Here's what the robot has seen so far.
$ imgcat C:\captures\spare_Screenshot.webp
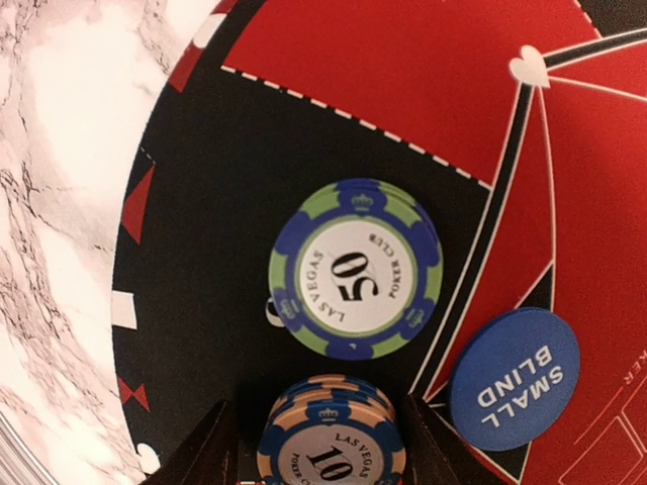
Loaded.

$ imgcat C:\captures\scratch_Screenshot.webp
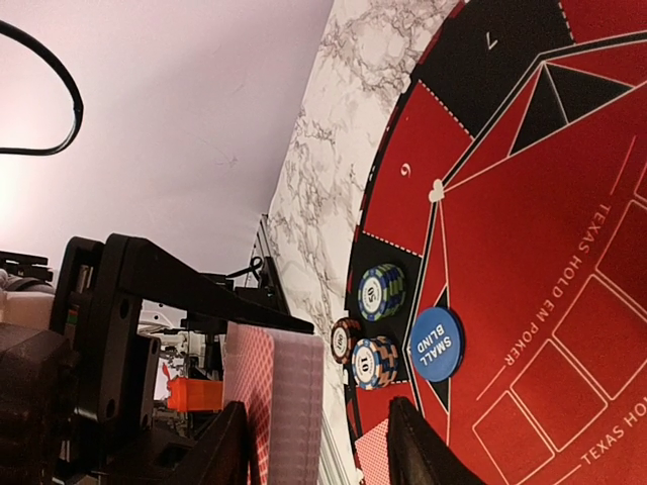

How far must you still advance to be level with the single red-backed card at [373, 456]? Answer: 3.3 inches
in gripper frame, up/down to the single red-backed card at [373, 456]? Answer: down 7.2 inches
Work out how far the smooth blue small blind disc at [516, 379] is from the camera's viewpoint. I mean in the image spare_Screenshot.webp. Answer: 3.5 inches
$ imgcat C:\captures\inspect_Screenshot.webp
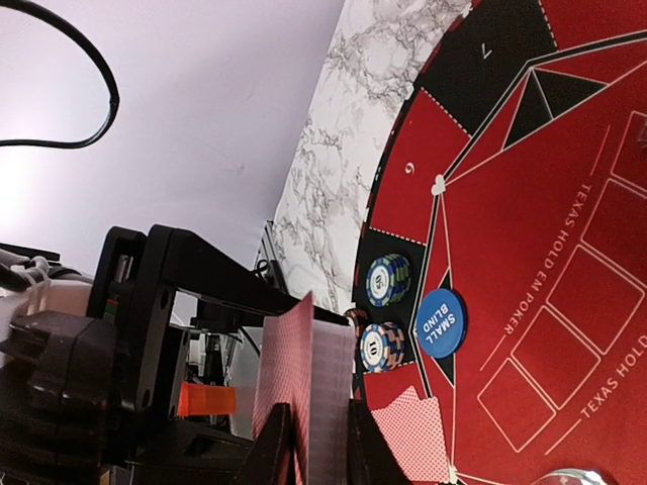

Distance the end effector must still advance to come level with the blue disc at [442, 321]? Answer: 4.5 inches
